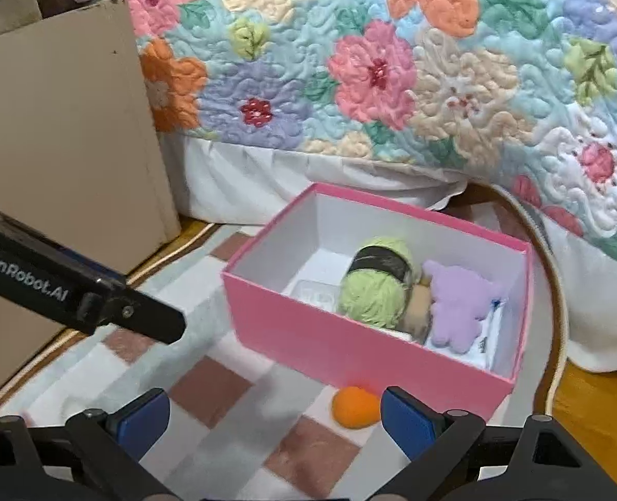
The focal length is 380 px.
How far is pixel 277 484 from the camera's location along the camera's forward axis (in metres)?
0.294

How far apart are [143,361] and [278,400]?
16.7 cm

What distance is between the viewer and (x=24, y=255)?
0.348 feet

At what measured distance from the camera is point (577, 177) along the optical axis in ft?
1.050

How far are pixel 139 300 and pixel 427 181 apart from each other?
45.8 cm

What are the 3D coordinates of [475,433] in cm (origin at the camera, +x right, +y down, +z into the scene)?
(4.1, 4.1, 7.8)

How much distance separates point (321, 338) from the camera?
0.338 m

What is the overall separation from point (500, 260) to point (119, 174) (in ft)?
1.622

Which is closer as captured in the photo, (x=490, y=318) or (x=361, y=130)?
(x=490, y=318)

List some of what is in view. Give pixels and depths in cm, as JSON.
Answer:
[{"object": "orange ball", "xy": [355, 407], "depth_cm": 32.8}, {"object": "green yarn ball", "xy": [378, 284], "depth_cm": 40.6}, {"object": "pink box", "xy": [357, 351], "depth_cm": 32.2}, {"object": "cardboard panel", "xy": [62, 145], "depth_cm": 37.7}, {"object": "purple plush", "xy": [460, 310], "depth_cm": 39.2}]

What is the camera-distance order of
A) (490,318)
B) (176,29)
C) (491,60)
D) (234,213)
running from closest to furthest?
(491,60), (490,318), (176,29), (234,213)

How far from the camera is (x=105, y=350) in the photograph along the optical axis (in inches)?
16.30

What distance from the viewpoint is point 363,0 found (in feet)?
1.427

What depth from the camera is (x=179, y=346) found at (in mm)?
421

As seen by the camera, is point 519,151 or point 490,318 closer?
point 519,151

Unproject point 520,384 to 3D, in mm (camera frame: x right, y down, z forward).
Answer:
(244, 141, 370)

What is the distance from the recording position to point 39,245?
12.0 centimetres

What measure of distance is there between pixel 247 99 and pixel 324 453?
1.533 ft
